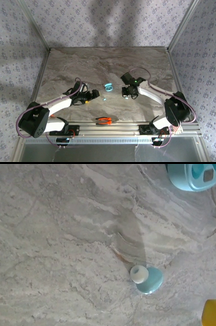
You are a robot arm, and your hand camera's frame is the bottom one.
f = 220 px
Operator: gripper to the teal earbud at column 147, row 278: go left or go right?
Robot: right
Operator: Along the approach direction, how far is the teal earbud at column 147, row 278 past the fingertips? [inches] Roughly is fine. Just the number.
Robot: 2
